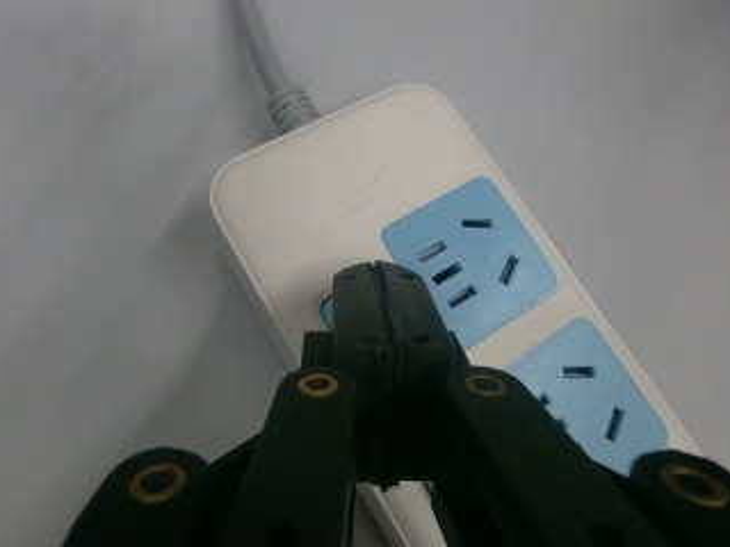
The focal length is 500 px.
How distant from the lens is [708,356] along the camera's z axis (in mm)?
159

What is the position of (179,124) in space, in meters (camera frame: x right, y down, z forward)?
(-0.057, -0.046, 0.147)

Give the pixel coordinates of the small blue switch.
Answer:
(331, 308)

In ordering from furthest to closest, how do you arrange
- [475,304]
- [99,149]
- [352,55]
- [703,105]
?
[703,105]
[352,55]
[99,149]
[475,304]

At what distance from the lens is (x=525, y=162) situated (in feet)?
0.550

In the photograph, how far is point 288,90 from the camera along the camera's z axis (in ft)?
0.453

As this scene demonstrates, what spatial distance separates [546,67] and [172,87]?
5.12 inches

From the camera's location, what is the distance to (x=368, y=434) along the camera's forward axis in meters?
0.077

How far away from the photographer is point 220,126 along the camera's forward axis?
5.90 inches

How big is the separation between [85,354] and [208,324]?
32mm

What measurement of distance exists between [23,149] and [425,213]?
0.117m

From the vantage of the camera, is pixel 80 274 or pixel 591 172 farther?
pixel 591 172

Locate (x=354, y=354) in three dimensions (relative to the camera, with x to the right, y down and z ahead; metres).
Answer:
(-0.002, 0.012, 0.076)

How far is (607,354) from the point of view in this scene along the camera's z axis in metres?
0.120

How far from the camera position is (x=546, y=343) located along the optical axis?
0.118 m

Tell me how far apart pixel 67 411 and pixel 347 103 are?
0.122m

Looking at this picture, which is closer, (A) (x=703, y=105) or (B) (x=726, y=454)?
(B) (x=726, y=454)

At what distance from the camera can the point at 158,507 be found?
5.1 cm
